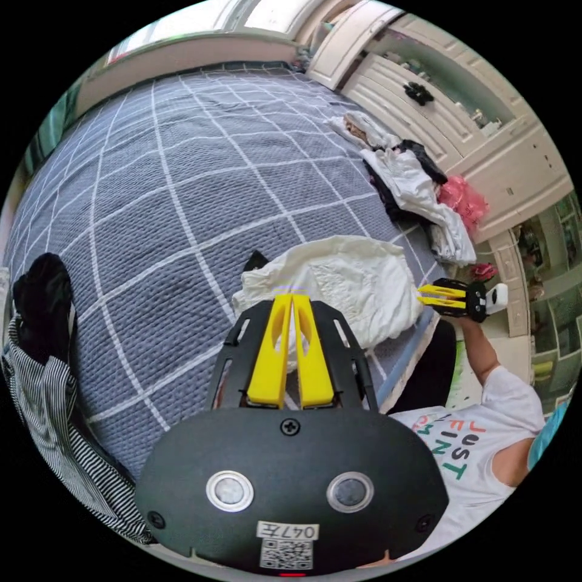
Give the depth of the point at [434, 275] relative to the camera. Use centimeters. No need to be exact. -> The camera is 47cm from the point at [434, 275].
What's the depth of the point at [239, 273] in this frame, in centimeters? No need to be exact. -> Looks like 25cm.
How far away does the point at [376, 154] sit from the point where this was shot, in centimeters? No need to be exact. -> It's about 40cm away.
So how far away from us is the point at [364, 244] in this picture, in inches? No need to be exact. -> 13in from the camera.
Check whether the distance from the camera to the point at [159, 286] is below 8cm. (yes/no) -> No.
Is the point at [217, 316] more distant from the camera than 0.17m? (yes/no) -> Yes.
